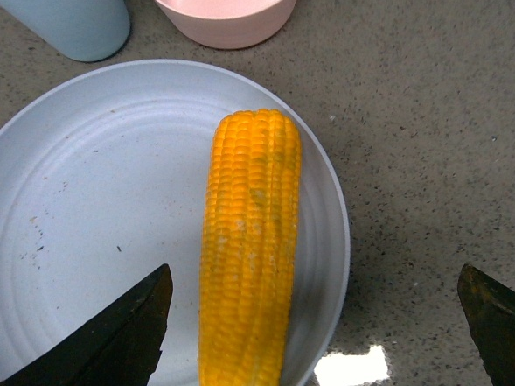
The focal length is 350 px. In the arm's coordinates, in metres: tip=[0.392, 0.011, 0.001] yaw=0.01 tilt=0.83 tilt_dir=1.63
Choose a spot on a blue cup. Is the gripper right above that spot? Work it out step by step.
Blue cup: at (80, 16)
Where the gripper would land: (301, 288)
Gap right in the image ≈ -0.135 m
Gap up in the image ≈ 0.156 m
Image right, in the arm's axes = (cos(yaw), sin(yaw)) = (cos(0.01), sin(0.01)) = (1.000, 0.010)
Image up, in the arm's axes = (-sin(yaw), cos(yaw)) = (-0.010, 1.000)
Move = gap right × image right + gap up × image up = -0.135 × (1.000, 0.010) + 0.156 × (-0.010, 1.000) = (-0.137, 0.155) m
Goal = tip + move = (0.392, 0.011) + (-0.137, 0.155) = (0.255, 0.166) m
Distance to move = √((-0.137)² + 0.155²) = 0.207 m
Lined up (within 0.02 m)? 0.207 ≥ 0.02, so no
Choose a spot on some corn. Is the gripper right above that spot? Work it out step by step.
Corn: at (249, 229)
Where the gripper would land: (301, 288)
Gap right in the image ≈ -0.026 m
Gap up in the image ≈ 0.025 m
Image right, in the arm's axes = (cos(yaw), sin(yaw)) = (cos(0.01), sin(0.01)) = (1.000, 0.010)
Image up, in the arm's axes = (-sin(yaw), cos(yaw)) = (-0.010, 1.000)
Move = gap right × image right + gap up × image up = -0.026 × (1.000, 0.010) + 0.025 × (-0.010, 1.000) = (-0.026, 0.025) m
Goal = tip + move = (0.392, 0.011) + (-0.026, 0.025) = (0.366, 0.036) m
Distance to move = √((-0.026)² + 0.025²) = 0.036 m
Lined up (within 0.02 m)? 0.036 ≥ 0.02, so no
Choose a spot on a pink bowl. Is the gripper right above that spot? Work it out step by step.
Pink bowl: at (219, 26)
Where the gripper would land: (301, 288)
Gap right in the image ≈ -0.052 m
Gap up in the image ≈ 0.157 m
Image right, in the arm's axes = (cos(yaw), sin(yaw)) = (cos(0.01), sin(0.01)) = (1.000, 0.010)
Image up, in the arm's axes = (-sin(yaw), cos(yaw)) = (-0.010, 1.000)
Move = gap right × image right + gap up × image up = -0.052 × (1.000, 0.010) + 0.157 × (-0.010, 1.000) = (-0.054, 0.156) m
Goal = tip + move = (0.392, 0.011) + (-0.054, 0.156) = (0.338, 0.167) m
Distance to move = √((-0.054)² + 0.156²) = 0.165 m
Lined up (within 0.02 m)? 0.165 ≥ 0.02, so no
